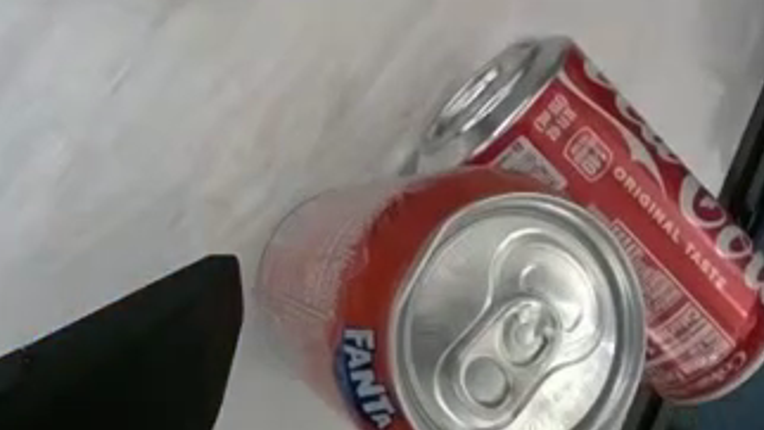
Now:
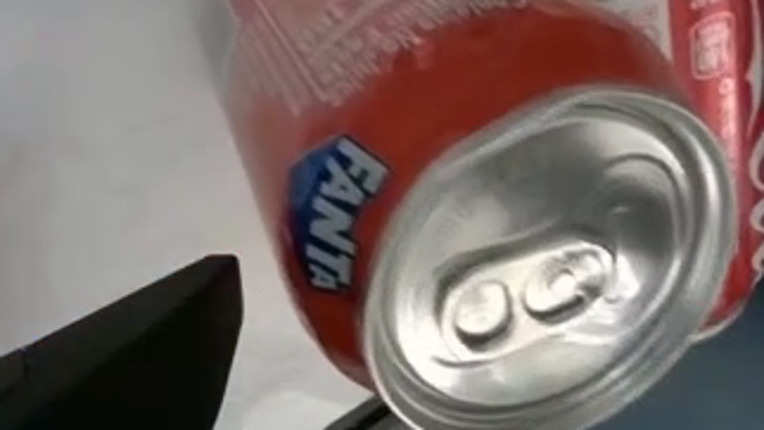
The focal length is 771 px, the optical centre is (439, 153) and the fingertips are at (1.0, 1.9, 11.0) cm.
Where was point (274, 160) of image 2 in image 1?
[326, 374]
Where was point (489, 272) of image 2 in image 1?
[471, 353]
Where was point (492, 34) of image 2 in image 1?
[387, 222]
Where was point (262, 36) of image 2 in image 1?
[291, 314]
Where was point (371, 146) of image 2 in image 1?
[358, 323]
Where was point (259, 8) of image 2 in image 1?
[283, 300]
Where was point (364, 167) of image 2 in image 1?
[361, 338]
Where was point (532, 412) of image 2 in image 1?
out of view
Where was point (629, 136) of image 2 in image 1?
[502, 226]
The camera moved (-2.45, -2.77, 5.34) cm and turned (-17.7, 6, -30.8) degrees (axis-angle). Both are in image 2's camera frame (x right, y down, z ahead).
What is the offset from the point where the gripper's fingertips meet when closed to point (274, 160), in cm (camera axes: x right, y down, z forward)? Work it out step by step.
Match in image 1: (326, 374)
Lens distortion: small
Without the rotation = (326, 374) rotated by (17.7, -6, 30.8) degrees = (214, 34)
Shift in y = 34 − 160 = -126 px
Pixels from centre = 34 − 153 = -119 px
Depth = (focal length × move down − pixels from centre × move ahead) / shift = (771 × (-2.77) − (-119) × 5.34) / (-126) = (-2135.67 − (-635.46)) / (-126) = -1500.21 / (-126) = 11.9 cm
Right of the camera = (x − centre x) × depth / focal length = (274 − 439) × 11.9 / 771 = -2.5 cm
Down from the camera = (y − centre y) × depth / focal length = (160 − 153) × 11.9 / 771 = 0.1 cm
From the fingertips = (right, down, depth) − fingertips = (-2.5, 0.1, 11.9) − (1.0, 1.9, 11.0) = (-3.5, -1.8, 0.9) cm
Between the fingers? maybe
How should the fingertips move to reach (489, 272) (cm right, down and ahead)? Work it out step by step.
Match in image 1: (471, 353)
Lens distortion: small
Without the rotation = (471, 353) rotated by (17.7, -6, 30.8) degrees = (351, 89)
Shift in y = 89 − 272 = -183 px
Pixels from centre = 89 − 153 = -64 px
Depth = (focal length × move down − pixels from centre × move ahead) / shift = (771 × (-2.77) − (-64) × 5.34) / (-183) = (-2135.67 − (-341.76)) / (-183) = -1793.91 / (-183) = 9.8 cm
Right of the camera = (x − centre x) × depth / focal length = (489 − 439) × 9.8 / 771 = 0.6 cm
Down from the camera = (y − centre y) × depth / focal length = (272 − 153) × 9.8 / 771 = 1.5 cm
From the fingertips = (right, down, depth) − fingertips = (0.6, 1.5, 9.8) − (1.0, 1.9, 11.0) = (-0.4, -0.4, -1.2) cm
Between the fingers? yes
